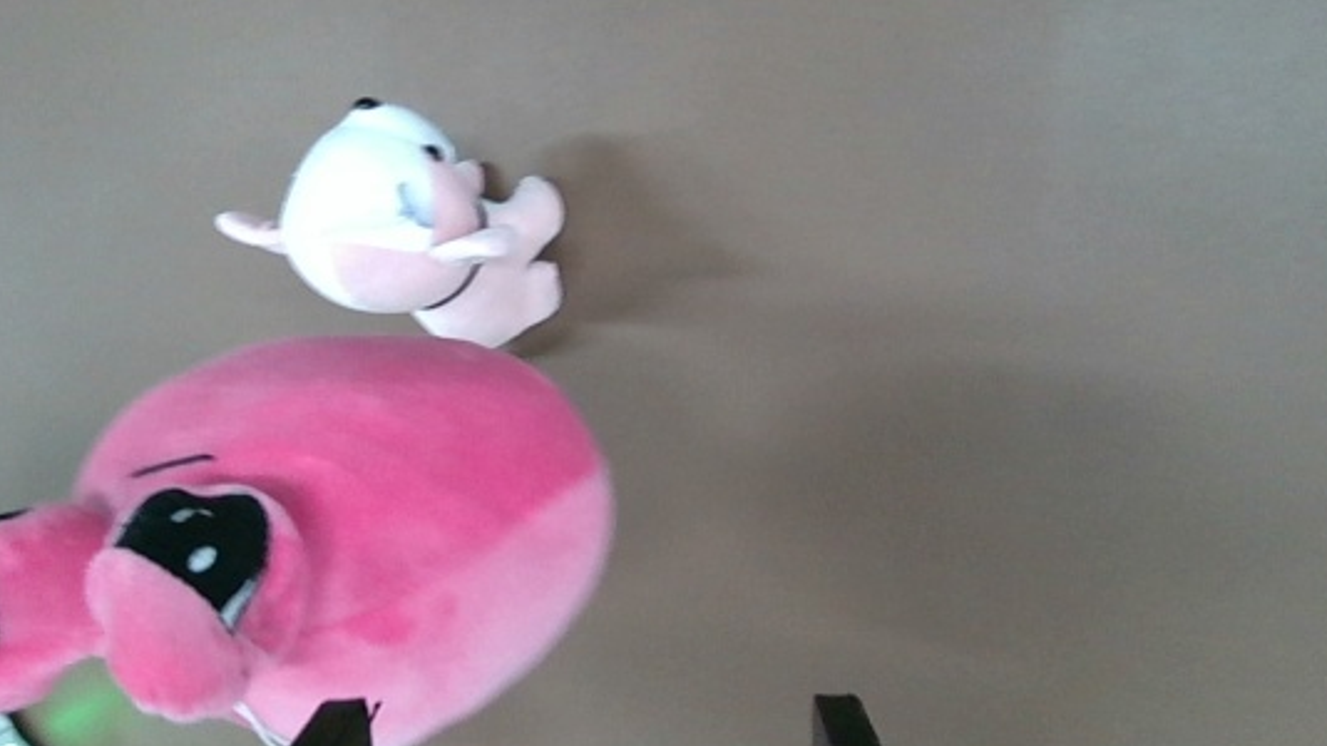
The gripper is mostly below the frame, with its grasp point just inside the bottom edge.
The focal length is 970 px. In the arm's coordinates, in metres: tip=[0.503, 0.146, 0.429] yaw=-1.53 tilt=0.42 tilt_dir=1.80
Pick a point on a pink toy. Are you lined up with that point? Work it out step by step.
Pink toy: pixel (309, 523)
Where the gripper would land: (927, 346)
Gap right in the picture ~ -0.095 m
Gap up in the picture ~ 0.012 m (measured in the arm's xy plane; from this camera angle, the point appears below the landing spot)
Picture right, in the arm's axes = (cos(yaw), sin(yaw)) = (cos(-1.53), sin(-1.53)) = (0.041, -0.999)
Picture up, in the arm's axes = (-sin(yaw), cos(yaw)) = (0.999, 0.041)
Move = gap right * picture right + gap up * picture up = -0.095 * (0.041, -0.999) + 0.012 * (0.999, 0.041) = (0.008, 0.095) m
Target = tip + move = (0.503, 0.146) + (0.008, 0.095) = (0.511, 0.241) m
Distance to move = sqrt(0.008**2 + 0.095**2) = 0.095 m
Lined up (within 0.02 m)? 0.095 >= 0.02, so no
